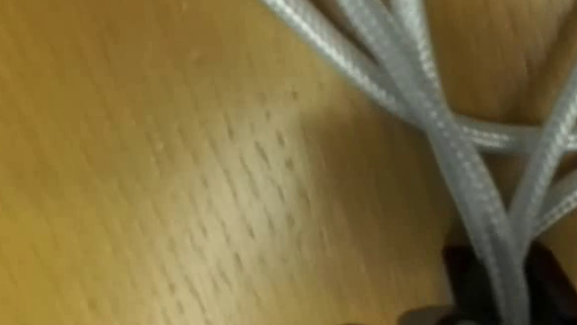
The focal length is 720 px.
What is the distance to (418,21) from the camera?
148 mm

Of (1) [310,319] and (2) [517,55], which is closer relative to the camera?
(2) [517,55]

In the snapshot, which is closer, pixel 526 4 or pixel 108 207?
pixel 526 4

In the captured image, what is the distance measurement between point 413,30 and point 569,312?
64 millimetres

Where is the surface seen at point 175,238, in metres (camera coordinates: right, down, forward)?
(-0.027, 0.019, 0.180)

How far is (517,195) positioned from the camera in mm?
152

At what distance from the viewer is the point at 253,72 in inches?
6.39

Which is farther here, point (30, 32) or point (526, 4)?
point (30, 32)

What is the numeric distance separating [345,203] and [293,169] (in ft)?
0.048

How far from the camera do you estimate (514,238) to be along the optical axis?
0.489ft

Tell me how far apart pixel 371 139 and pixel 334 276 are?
0.036m

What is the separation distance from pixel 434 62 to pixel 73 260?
4.00 inches

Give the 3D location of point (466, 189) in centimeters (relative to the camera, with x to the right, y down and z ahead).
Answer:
(3.7, 0.6, 14.7)

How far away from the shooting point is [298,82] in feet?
0.530

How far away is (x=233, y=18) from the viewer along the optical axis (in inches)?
6.27

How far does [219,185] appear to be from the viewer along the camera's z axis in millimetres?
173

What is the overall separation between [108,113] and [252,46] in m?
0.038

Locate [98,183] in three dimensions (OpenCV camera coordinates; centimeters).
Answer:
(-4.5, 0.5, 17.8)

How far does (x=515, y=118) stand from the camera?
0.155 m

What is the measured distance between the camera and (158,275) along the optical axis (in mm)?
184

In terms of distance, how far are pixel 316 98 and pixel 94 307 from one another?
8.1cm
